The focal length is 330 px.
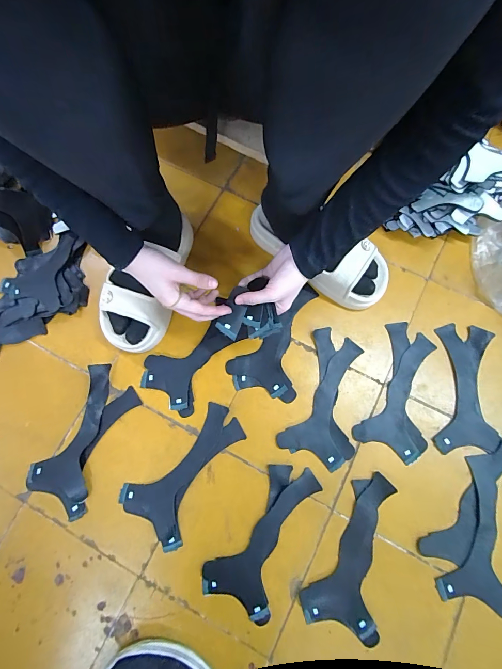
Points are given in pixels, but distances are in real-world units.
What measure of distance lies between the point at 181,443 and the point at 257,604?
9.22 inches

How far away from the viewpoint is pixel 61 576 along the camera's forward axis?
460mm

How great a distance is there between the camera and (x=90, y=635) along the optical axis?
44.3 cm

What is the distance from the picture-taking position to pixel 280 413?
1.672 feet

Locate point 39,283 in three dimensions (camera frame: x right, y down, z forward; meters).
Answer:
(-0.355, -0.086, 0.559)

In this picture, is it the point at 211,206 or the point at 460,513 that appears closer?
the point at 460,513

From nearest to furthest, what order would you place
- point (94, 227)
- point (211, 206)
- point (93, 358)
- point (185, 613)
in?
point (94, 227) → point (185, 613) → point (93, 358) → point (211, 206)

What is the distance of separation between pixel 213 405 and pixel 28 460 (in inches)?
11.22

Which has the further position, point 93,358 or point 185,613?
point 93,358

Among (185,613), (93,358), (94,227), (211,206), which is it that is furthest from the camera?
(211,206)

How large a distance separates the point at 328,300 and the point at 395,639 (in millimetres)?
468

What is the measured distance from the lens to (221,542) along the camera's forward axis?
0.466 metres

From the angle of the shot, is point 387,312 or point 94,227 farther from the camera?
point 387,312

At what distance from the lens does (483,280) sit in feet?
1.808

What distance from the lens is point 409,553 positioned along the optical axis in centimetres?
45.6

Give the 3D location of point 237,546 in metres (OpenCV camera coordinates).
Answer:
(-0.019, 0.295, 0.464)

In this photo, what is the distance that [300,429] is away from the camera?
503mm

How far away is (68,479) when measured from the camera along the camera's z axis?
486 millimetres

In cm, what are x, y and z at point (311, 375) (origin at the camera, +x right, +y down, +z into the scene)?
(9.6, 6.4, 52.8)

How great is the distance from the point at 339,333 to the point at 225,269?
220mm

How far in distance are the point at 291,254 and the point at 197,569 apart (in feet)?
1.461

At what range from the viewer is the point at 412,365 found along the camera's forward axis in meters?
0.527

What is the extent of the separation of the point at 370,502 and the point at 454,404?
0.194 metres
